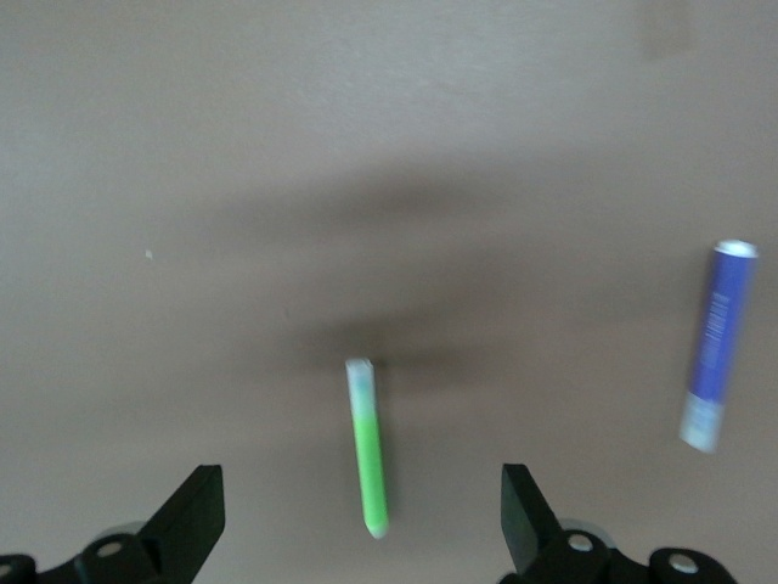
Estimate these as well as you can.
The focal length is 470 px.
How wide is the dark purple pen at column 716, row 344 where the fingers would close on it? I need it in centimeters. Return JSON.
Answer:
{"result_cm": 2.2}
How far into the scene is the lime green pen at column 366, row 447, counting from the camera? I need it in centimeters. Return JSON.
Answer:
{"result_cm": 30.8}
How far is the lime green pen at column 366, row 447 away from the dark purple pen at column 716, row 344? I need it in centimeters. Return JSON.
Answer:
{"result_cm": 22.1}
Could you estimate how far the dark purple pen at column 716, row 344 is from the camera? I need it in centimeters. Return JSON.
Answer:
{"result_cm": 27.4}
